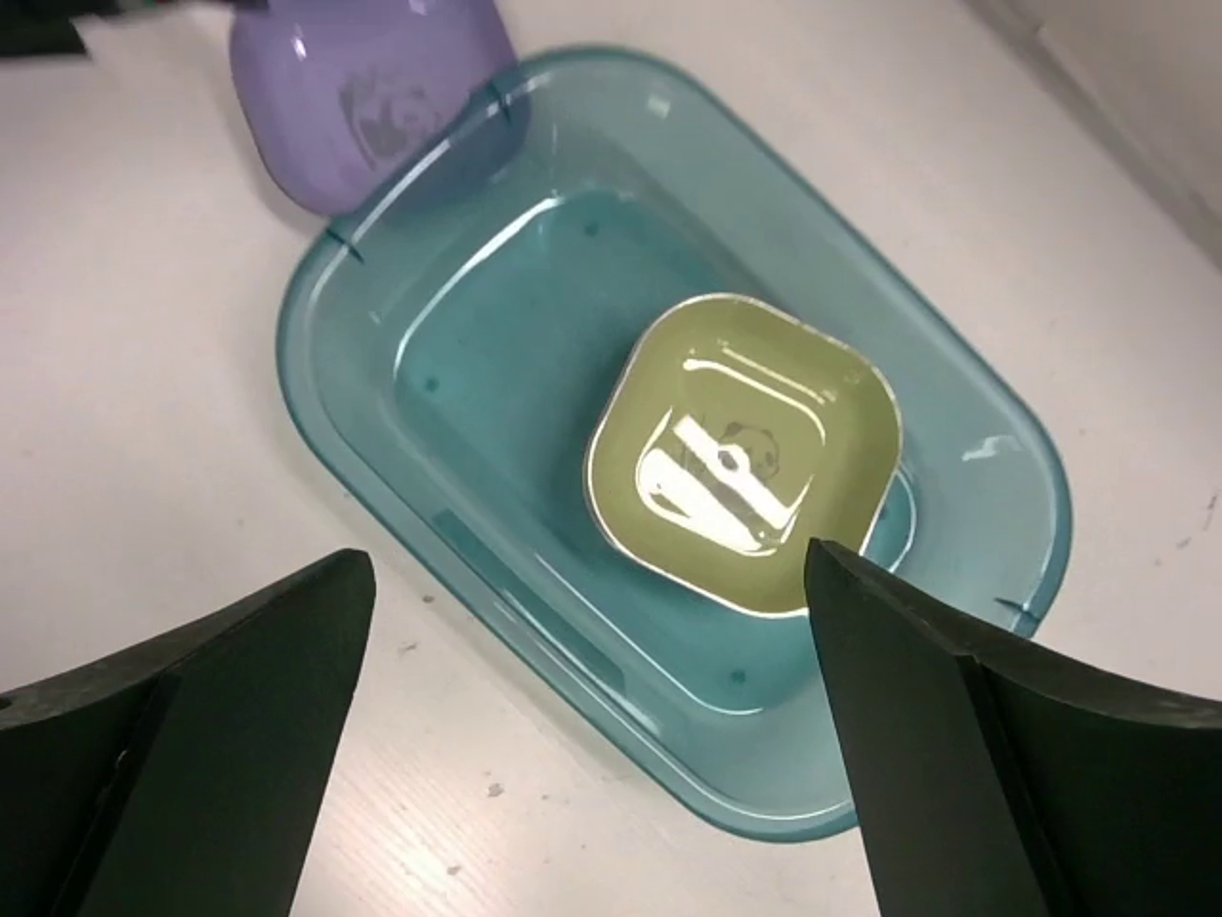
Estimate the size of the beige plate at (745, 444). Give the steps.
Real size ≈ 14.2 cm
Edge pixels: (617, 390), (873, 518)
Apparent size = sqrt((873 - 617)^2 + (518 - 390)^2) = 286 px
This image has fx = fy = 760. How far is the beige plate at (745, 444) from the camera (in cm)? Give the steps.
Distance from the camera = focal length * real size / apparent size = 760 * 14.2 / 286 = 37.7 cm
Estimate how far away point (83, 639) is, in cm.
38.2
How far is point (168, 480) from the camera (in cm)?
39.2
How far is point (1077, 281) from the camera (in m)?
0.464
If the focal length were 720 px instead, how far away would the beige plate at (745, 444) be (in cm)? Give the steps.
Distance from the camera = focal length * real size / apparent size = 720 * 14.2 / 286 = 35.7 cm
